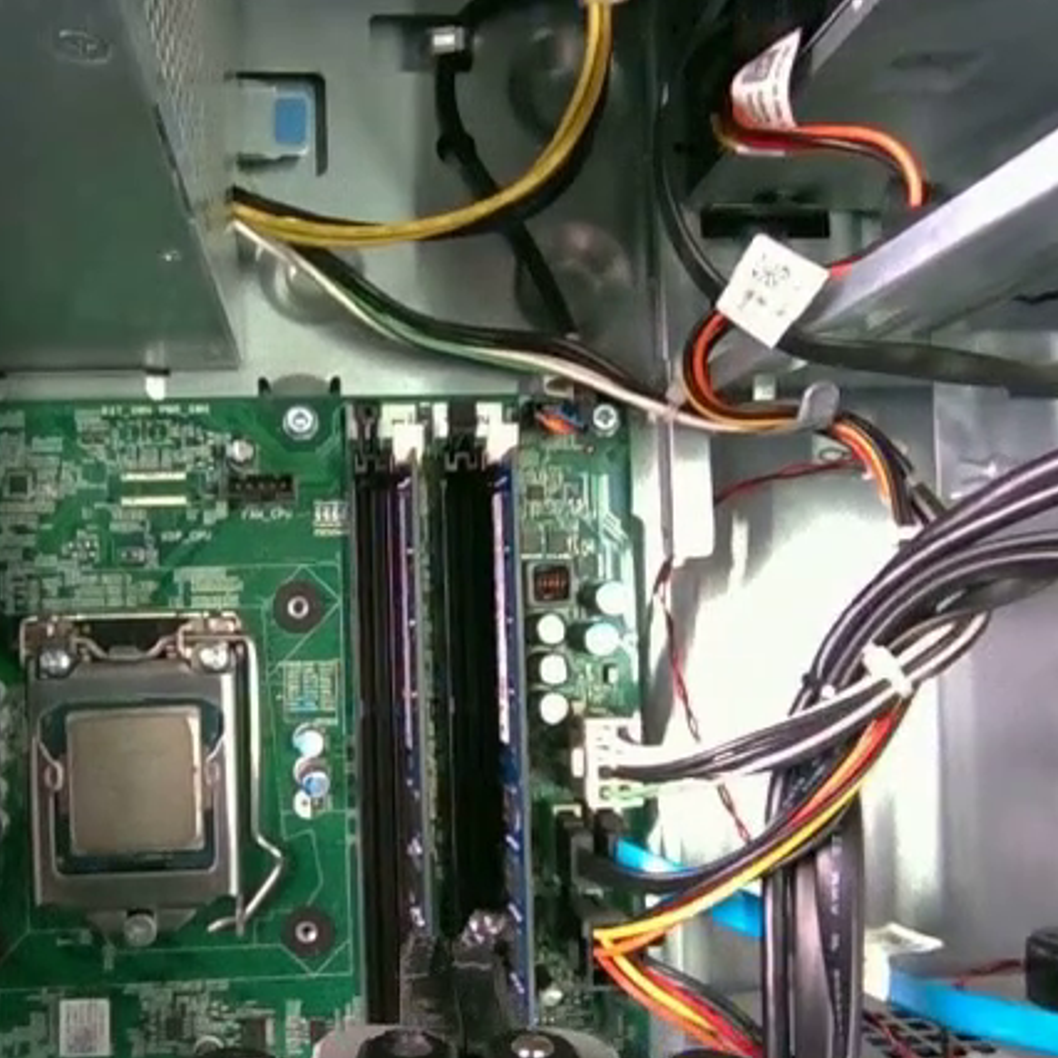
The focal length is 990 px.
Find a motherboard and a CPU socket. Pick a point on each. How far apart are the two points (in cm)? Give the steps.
Motherboard: at (73, 741), depth ≈ 22.1 cm
CPU socket: at (142, 701), depth ≈ 22.3 cm
Gap across the image ≈ 1.8 cm
Depth gap = 22.3 − 22.1 = 0.2 cm
Total distance = √(gap across the image² + depth gap²) = √(1.8² + 0.2²) = 1.8 cm
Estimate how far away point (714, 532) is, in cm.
24.3
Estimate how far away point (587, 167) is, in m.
0.249
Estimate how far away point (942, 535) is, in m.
0.184
